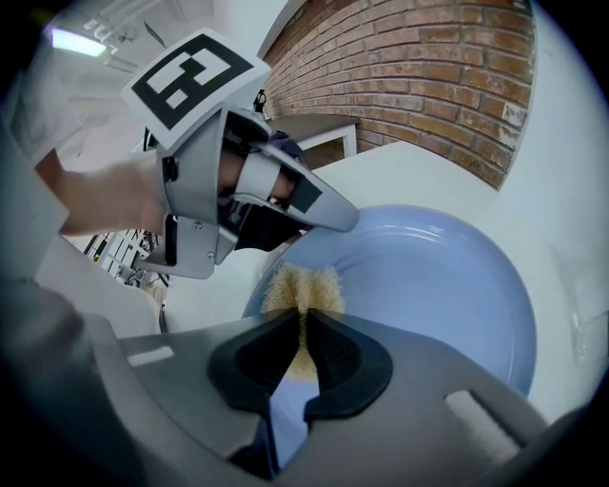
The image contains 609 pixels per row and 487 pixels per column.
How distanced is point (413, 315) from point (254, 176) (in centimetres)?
16.9

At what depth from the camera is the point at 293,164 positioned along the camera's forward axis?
0.293ft

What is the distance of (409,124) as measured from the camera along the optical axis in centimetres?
36.4

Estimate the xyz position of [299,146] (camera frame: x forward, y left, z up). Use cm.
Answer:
(54.7, 2.5, 37.9)

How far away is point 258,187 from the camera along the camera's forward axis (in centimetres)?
9.5

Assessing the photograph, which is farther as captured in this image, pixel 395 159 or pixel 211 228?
pixel 395 159

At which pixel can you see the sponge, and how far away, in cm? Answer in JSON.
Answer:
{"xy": [303, 288], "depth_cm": 10.4}

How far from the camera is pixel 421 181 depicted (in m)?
0.191

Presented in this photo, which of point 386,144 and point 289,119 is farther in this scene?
point 289,119

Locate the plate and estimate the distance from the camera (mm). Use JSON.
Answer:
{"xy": [433, 277], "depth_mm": 107}

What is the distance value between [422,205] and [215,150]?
0.762 feet

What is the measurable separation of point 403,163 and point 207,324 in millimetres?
410

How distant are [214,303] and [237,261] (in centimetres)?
6.3

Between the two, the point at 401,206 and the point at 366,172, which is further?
the point at 366,172

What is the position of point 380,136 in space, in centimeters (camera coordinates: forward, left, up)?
(51.8, -33.3, 44.6)

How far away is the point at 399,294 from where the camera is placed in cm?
11.2

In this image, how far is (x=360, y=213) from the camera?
5.29 inches

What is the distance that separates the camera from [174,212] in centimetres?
7.1

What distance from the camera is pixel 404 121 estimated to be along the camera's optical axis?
37.4 centimetres
